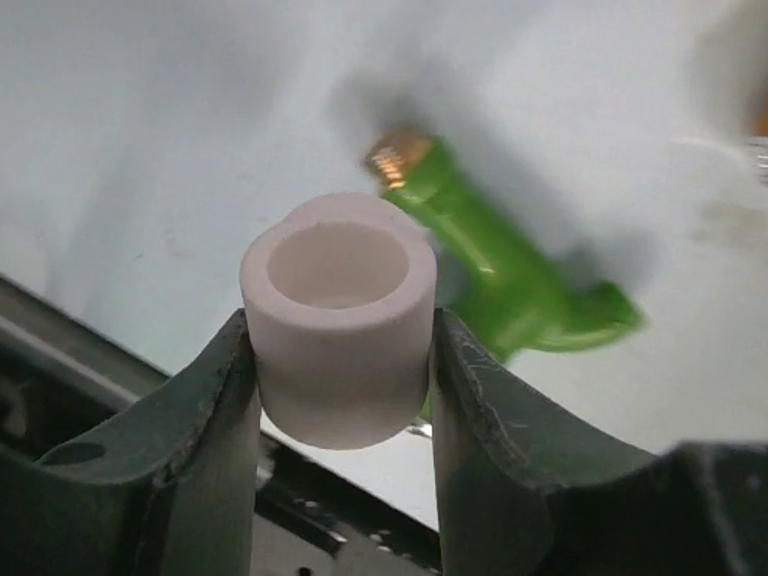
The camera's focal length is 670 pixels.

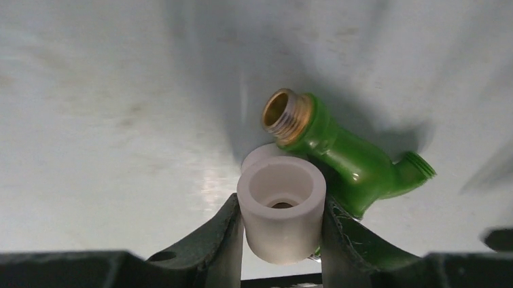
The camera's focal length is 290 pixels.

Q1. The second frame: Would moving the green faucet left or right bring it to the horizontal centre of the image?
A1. Left

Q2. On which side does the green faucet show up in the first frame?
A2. Right

